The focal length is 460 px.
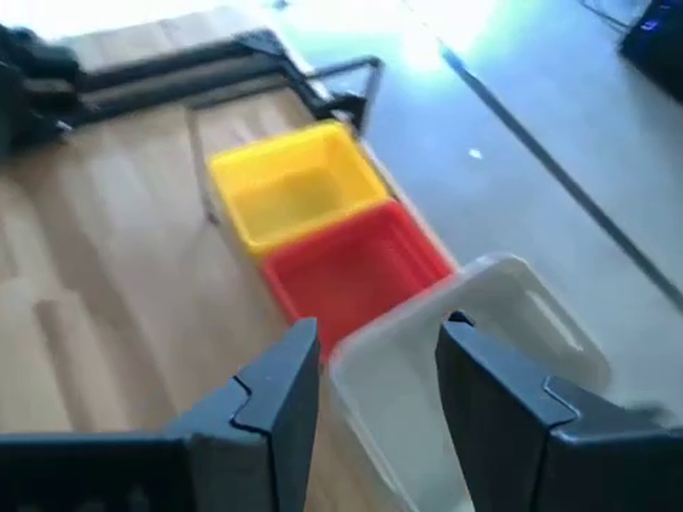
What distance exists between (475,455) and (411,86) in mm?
2213

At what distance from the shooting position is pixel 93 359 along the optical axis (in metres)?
0.460

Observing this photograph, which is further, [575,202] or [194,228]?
[575,202]

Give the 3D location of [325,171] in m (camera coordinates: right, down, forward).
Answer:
(-0.021, -0.106, 0.580)

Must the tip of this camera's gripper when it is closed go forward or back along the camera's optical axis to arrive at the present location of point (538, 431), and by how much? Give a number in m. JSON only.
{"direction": "back", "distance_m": 0.047}

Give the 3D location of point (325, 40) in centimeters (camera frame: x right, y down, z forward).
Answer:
(-7.9, -102.2, 218.0)

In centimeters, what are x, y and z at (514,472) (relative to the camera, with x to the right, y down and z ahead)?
(2.6, 3.3, 7.0)

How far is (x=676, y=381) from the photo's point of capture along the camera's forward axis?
60.52 inches

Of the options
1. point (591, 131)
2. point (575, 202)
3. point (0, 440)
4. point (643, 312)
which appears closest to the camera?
point (0, 440)

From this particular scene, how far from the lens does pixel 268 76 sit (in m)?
0.717

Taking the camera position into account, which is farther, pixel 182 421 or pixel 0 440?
pixel 182 421

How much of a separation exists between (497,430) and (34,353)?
20.02 inches

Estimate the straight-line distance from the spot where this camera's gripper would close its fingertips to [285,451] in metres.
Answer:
0.048

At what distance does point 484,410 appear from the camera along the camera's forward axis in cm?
7.9

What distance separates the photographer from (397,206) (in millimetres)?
517

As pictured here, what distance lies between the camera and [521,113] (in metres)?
2.125

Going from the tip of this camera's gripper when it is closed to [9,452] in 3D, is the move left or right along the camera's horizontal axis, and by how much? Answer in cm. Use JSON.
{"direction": "left", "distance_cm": 3.4}

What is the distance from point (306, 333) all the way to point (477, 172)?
1.918m

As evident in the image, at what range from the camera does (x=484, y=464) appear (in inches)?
3.15

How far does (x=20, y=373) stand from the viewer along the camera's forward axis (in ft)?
1.448

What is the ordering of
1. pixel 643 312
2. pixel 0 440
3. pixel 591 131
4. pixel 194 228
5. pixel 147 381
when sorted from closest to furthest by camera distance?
pixel 0 440 < pixel 147 381 < pixel 194 228 < pixel 643 312 < pixel 591 131

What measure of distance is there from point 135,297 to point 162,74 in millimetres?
361

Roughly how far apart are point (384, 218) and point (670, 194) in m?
2.029

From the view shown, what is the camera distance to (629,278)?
1734 mm

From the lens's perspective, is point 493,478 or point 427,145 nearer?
point 493,478

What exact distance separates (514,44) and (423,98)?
73.5 cm

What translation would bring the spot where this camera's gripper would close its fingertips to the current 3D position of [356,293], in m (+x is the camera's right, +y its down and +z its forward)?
(0.007, 0.023, 0.412)
